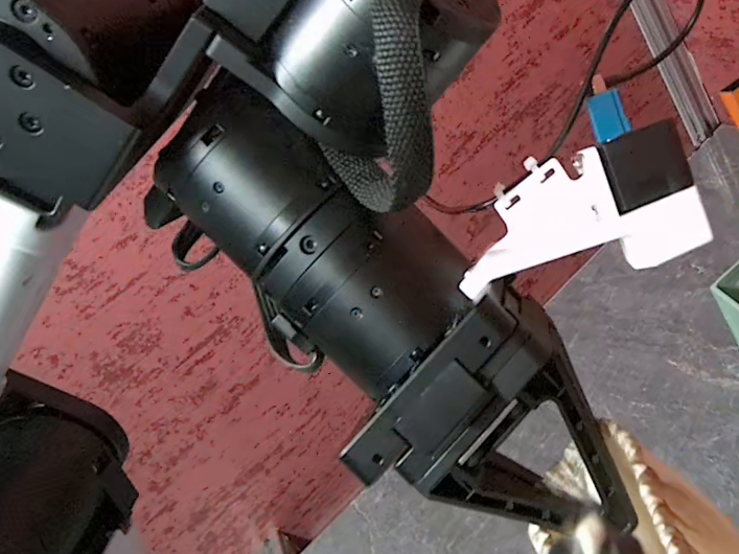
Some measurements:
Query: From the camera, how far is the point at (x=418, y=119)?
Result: approximately 22.8cm
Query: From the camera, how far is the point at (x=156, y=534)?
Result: approximately 87.9cm
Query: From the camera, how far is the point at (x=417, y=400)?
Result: approximately 23.6cm
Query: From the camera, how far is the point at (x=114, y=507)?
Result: approximately 44.6cm
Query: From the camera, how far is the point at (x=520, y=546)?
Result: approximately 66.2cm
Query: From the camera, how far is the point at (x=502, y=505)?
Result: approximately 26.4cm
